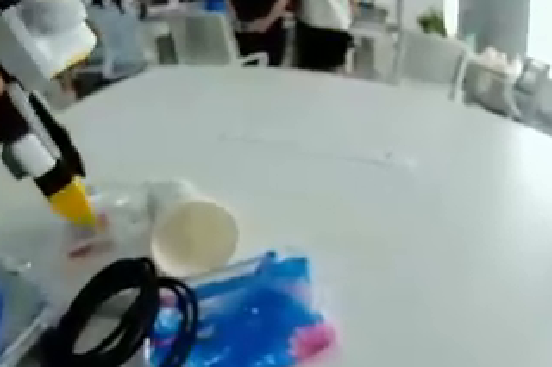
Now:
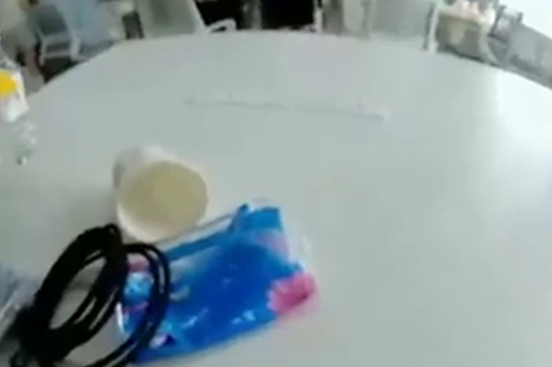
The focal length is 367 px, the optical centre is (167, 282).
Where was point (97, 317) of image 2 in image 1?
[126, 348]
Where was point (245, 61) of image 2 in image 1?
[281, 100]
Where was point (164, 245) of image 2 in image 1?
[193, 282]
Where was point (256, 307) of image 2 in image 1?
[277, 352]
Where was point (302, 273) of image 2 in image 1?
[324, 323]
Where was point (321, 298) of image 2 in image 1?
[340, 347]
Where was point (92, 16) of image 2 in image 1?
[127, 35]
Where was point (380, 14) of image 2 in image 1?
[410, 59]
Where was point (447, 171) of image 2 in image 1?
[467, 228]
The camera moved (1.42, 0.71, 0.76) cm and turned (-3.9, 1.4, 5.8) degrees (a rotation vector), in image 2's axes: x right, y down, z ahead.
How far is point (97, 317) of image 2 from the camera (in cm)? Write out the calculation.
Match in image 1: (126, 348)
Lens distortion: small
With the camera's turn undone = (126, 348) rotated by (3.9, -1.4, -5.8) degrees = (123, 327)
Shift in x = 123 - 97 = 26 px
Pixels from centre = 123 - 167 = -44 px
Depth = (focal length * move right - pixels from centre * move ahead) / shift = (367 * 1.42 - (-44) * 0.76) / 26 = (521.14 - (-33.44)) / 26 = 554.58 / 26 = 21.3 cm
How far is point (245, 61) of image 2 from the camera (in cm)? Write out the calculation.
Match in image 1: (281, 100)
Lens distortion: too large to triangulate
Depth ≈ 62.1 cm
